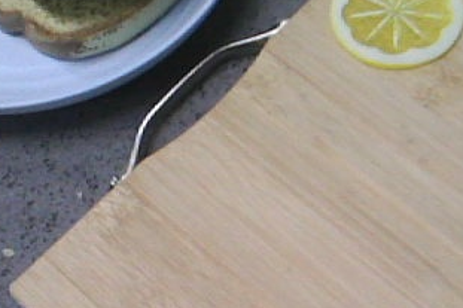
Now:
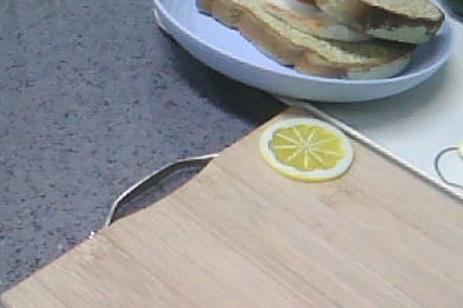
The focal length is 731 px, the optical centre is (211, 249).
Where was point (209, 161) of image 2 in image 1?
[261, 47]
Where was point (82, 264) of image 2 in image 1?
[103, 232]
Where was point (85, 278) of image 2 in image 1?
[109, 253]
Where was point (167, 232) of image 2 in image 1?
[208, 173]
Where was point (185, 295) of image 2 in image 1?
[233, 268]
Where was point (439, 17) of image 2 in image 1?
out of view
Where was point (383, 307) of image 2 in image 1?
out of view
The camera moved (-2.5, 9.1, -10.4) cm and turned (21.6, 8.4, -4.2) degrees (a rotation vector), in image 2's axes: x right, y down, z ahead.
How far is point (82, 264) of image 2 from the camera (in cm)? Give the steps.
In image 1: (103, 232)
Lens distortion: small
Without the rotation = (103, 232) rotated by (-21.6, -8.4, 4.2) degrees = (-31, 510)
Shift in y = 510 - 264 = 246 px
Pixels from centre = 510 - 249 = 261 px
Depth = (focal length × move down - pixels from centre × move ahead) / shift = (731 × 9.1 - 261 × (-10.4)) / 246 = (6652.1 - (-2714.4)) / 246 = 9366.5 / 246 = 38.1 cm
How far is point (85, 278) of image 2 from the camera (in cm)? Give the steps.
In image 1: (109, 253)
Lens distortion: small
Without the rotation = (109, 253) rotated by (-21.6, -8.4, 4.2) degrees = (-28, 536)
Shift in y = 536 - 278 = 258 px
Pixels from centre = 536 - 249 = 287 px
Depth = (focal length × move down - pixels from centre × move ahead) / shift = (731 × 9.1 - 287 × (-10.4)) / 258 = (6652.1 - (-2984.8)) / 258 = 9636.9 / 258 = 37.4 cm
